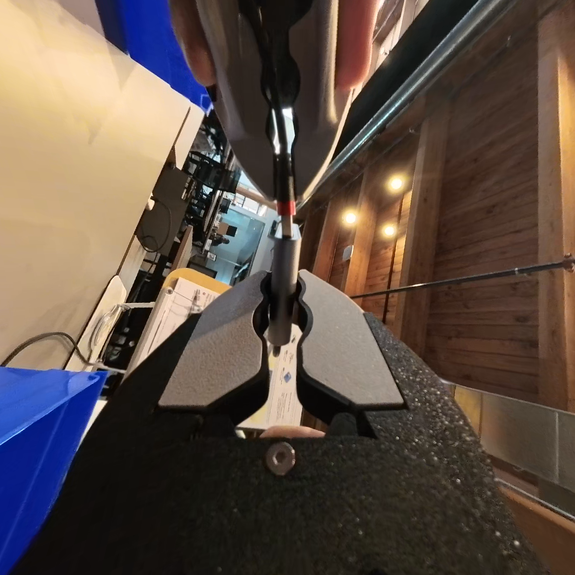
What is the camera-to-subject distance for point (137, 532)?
41 mm

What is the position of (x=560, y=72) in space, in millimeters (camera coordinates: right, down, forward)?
(2300, -1813, 2032)

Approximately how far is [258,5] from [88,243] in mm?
383

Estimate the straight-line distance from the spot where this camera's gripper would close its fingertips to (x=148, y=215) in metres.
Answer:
0.645

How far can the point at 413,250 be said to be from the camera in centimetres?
289.5

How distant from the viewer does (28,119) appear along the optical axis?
7.85 inches

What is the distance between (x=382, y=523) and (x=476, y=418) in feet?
6.091

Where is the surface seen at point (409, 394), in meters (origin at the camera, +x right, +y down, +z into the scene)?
(0.033, 0.029, 0.066)

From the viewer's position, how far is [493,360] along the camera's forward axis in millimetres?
2115

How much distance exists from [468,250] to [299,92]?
322.5 centimetres

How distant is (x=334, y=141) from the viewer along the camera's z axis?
4.17 inches

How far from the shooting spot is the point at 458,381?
7.594 feet

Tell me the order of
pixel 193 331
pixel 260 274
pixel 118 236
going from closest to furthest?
pixel 193 331 → pixel 260 274 → pixel 118 236

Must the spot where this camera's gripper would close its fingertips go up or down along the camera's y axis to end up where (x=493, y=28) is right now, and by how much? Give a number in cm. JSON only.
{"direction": "up", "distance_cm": 293.5}

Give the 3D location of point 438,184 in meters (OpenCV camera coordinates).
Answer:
(2.020, -1.386, 3.232)

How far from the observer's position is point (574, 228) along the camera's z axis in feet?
5.743

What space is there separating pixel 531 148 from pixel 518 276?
53.65 inches

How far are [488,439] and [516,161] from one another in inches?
107.66

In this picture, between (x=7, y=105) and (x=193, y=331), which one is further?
(x=7, y=105)

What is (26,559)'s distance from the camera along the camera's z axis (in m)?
0.041

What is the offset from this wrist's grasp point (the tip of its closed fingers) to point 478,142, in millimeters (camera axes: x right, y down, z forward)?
(2350, -1783, 2827)

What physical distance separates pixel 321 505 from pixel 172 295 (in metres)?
0.542

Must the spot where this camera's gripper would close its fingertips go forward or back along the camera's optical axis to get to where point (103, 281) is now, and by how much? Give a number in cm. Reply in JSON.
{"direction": "forward", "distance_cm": 32.4}

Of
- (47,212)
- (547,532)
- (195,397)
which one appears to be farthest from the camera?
(547,532)

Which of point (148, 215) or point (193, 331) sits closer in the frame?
point (193, 331)

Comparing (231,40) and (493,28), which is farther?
(493,28)

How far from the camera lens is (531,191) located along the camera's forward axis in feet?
7.454
